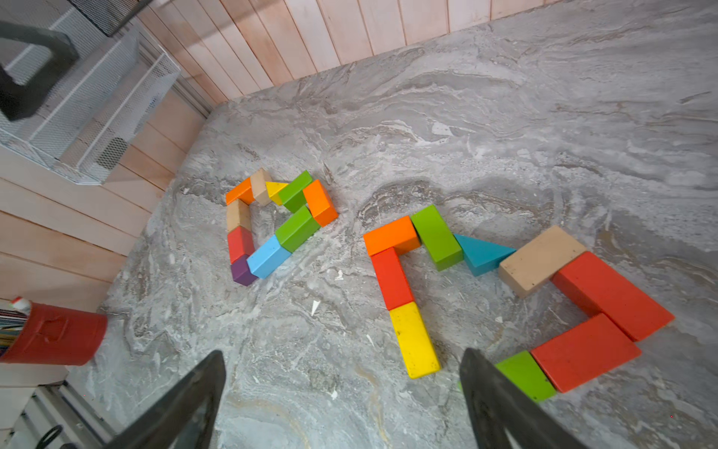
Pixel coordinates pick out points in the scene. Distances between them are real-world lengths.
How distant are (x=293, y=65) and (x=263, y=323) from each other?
21.95 inches

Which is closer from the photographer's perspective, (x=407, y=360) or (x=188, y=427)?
(x=188, y=427)

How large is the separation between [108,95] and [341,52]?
520mm

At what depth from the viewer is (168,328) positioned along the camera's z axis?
0.429 m

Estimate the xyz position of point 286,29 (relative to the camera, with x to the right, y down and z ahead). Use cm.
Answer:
(-12.8, -39.3, 55.2)

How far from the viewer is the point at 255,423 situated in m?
0.295

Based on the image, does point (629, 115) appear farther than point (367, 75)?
No

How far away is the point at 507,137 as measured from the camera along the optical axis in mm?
320

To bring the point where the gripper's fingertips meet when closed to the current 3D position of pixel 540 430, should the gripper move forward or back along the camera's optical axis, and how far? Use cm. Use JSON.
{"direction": "back", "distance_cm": 3.6}

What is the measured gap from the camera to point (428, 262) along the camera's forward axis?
29.3 cm

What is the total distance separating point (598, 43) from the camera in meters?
0.324

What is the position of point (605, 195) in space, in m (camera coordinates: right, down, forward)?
(0.260, -0.024, 0.249)

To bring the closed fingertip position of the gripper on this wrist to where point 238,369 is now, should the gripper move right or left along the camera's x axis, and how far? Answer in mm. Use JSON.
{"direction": "left", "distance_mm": 143}

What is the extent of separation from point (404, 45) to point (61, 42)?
1.647ft

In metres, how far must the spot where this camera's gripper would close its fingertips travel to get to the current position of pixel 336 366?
0.216

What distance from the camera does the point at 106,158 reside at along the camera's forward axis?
0.504 metres

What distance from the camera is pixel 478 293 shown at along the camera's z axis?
25.8cm

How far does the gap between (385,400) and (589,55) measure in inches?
18.22

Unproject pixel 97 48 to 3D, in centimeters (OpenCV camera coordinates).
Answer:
(-50.5, -33.0, 51.1)

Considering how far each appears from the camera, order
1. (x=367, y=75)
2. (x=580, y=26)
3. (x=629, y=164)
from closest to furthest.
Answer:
(x=629, y=164)
(x=580, y=26)
(x=367, y=75)

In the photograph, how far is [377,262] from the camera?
0.288m

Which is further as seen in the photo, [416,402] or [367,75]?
[367,75]

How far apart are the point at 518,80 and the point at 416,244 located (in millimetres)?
268

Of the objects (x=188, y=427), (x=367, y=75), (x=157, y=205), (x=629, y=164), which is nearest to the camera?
(x=188, y=427)

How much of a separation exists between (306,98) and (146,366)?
560 millimetres

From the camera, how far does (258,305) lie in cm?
36.9

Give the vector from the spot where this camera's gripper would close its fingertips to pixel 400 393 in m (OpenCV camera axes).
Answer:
(0.055, 0.108, 0.153)
